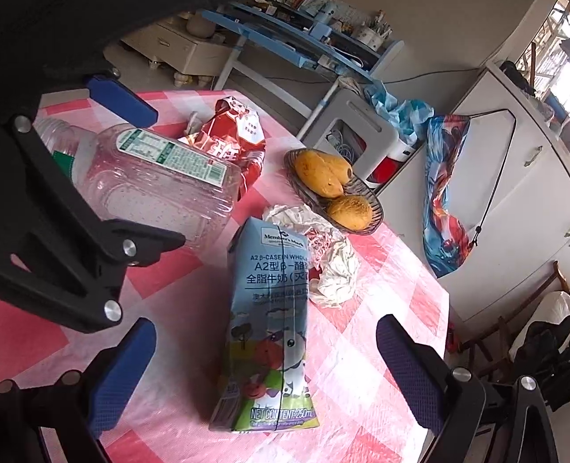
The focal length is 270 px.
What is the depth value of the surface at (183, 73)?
Roughly 121.1 centimeters from the viewpoint.
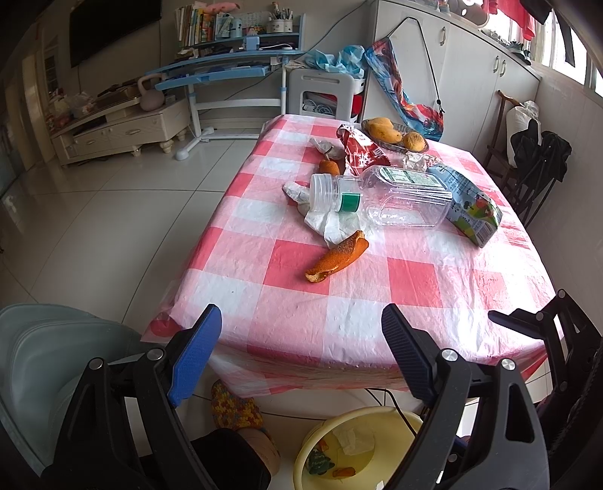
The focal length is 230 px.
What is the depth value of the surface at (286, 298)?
Roughly 18.5 centimeters from the viewpoint.
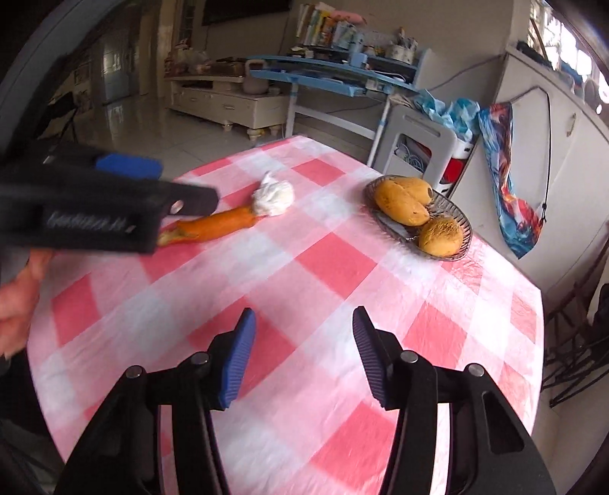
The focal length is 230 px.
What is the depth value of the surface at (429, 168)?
Roughly 85.6 centimeters from the viewpoint.
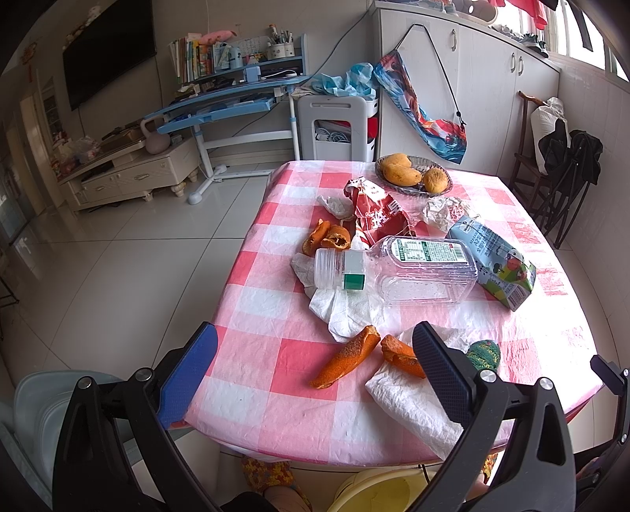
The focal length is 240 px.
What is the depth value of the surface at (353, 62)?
Roughly 100.3 centimeters from the viewpoint.
